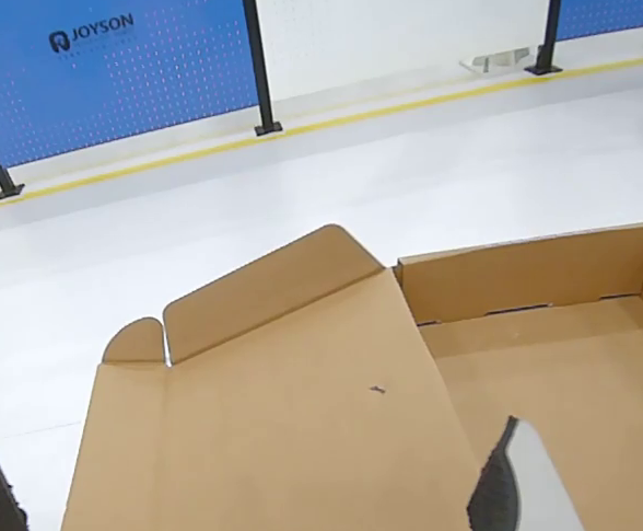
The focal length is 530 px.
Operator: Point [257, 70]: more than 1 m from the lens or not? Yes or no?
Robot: yes
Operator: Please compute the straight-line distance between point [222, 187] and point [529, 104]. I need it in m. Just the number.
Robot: 1.41
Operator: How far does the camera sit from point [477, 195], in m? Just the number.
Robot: 2.01
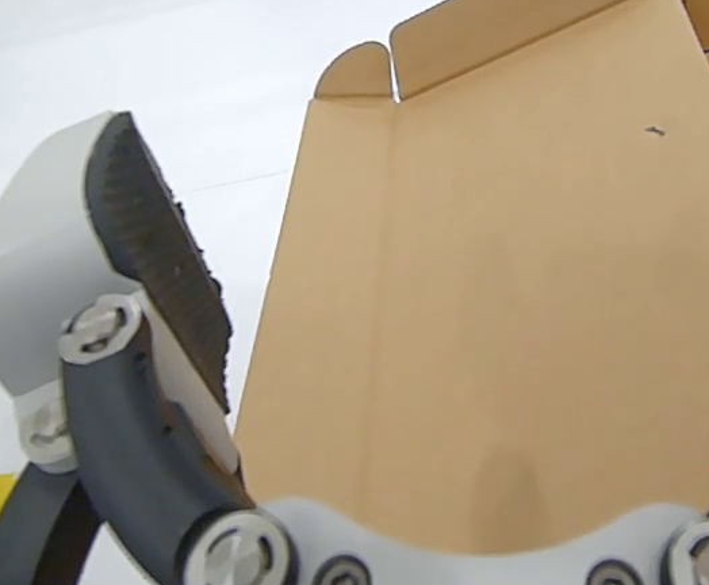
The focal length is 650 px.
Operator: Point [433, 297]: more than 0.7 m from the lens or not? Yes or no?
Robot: no
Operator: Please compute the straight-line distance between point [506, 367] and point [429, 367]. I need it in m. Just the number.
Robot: 0.04
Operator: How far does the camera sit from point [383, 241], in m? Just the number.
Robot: 0.36
